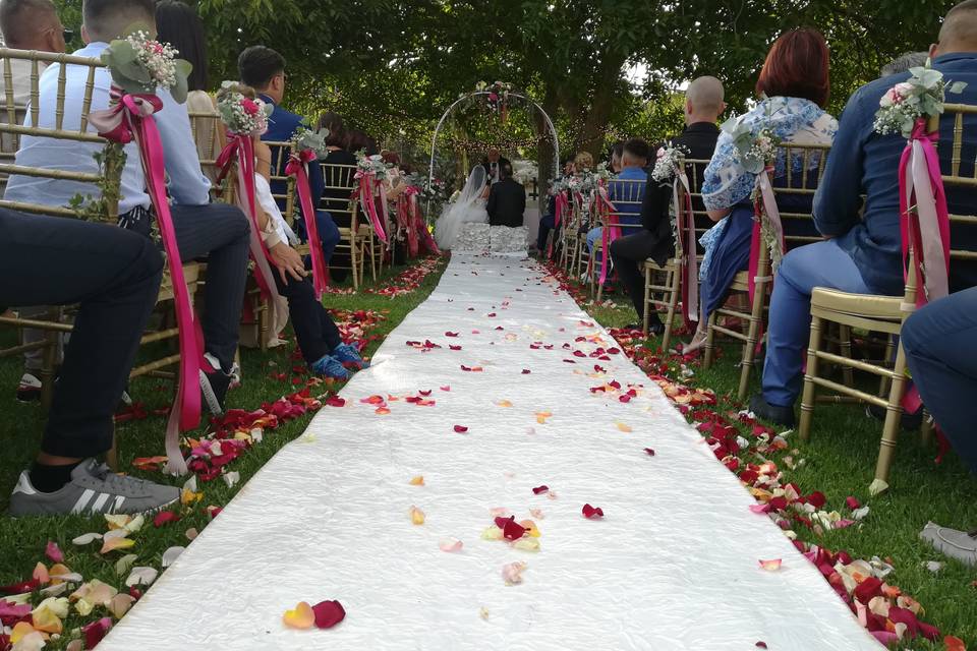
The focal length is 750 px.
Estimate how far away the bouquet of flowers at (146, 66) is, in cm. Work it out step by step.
Opposite edges: (101, 55), (190, 73)
True size: about 22.7 cm
Size in the image = sqrt((190 - 101)^2 + (73 - 55)^2) = 91 px
Distance = focal length * true size / size in the image = 750 * 22.7 / 91 = 187.1 cm
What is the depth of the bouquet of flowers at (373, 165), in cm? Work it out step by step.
Opposite edges: (356, 168), (386, 168)
True size: about 28.9 cm
Size in the image = 386 - 356 = 30 px
Distance = focal length * true size / size in the image = 750 * 28.9 / 30 = 722.5 cm
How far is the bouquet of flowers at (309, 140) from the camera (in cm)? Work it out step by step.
Opposite edges: (291, 142), (325, 142)
True size: about 17.4 cm
Size in the image = 325 - 291 = 34 px
Distance = focal length * true size / size in the image = 750 * 17.4 / 34 = 383.8 cm
